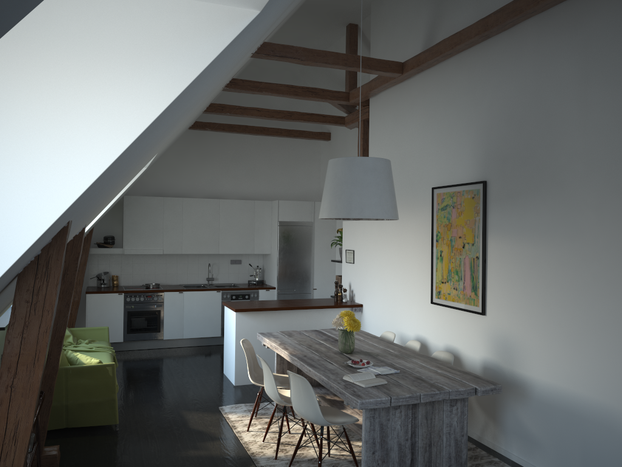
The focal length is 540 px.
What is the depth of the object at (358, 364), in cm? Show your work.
Edges: (348, 364), (372, 363)
Physical size ≈ 19.6 cm
Size in pixels = √((372 − 348)² + (364 − 363)²) = 24 px
Distance from the camera = focal length × physical size ÷ size in pixels = 540 × 19.6 ÷ 24 = 441.0 cm
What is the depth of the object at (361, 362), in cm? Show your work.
Edges: (347, 363), (372, 362)
Physical size ≈ 19.2 cm
Size in pixels = √((372 − 347)² + (363 − 362)²) = 25 px
Distance from the camera = focal length × physical size ÷ size in pixels = 540 × 19.2 ÷ 25 = 414.7 cm
